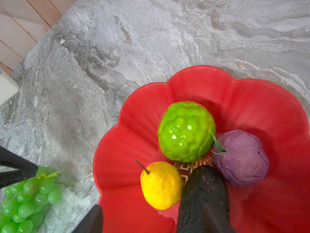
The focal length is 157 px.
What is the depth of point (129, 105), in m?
0.230
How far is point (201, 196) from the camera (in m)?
0.157
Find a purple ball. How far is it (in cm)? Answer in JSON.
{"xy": [241, 158], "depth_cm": 15.5}
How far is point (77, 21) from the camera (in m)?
0.456
